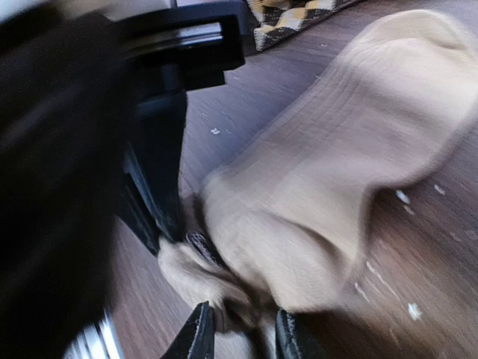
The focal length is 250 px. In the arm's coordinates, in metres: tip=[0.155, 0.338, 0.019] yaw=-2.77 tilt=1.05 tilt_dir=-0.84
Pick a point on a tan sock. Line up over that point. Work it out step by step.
Tan sock: pixel (390, 108)
Going straight down, the gripper lands at: (253, 313)
Offset right in the image ≈ 0.078 m
Offset up in the image ≈ 0.078 m
Image right, in the arm's axes = (cos(yaw), sin(yaw)) = (cos(-2.77), sin(-2.77)) = (-0.932, -0.363)
Image up, in the arm's axes = (-sin(yaw), cos(yaw)) = (0.363, -0.932)
Move = offset right × image right + offset up × image up = 0.078 × (-0.932, -0.363) + 0.078 × (0.363, -0.932) = (-0.044, -0.101) m
New position = tip + move = (0.155, 0.338) + (-0.044, -0.101) = (0.111, 0.237) m
Distance to move = √((-0.044)² + (-0.101)²) = 0.110 m
Lined up already (within 0.02 m)? 0.110 ≥ 0.02, so no
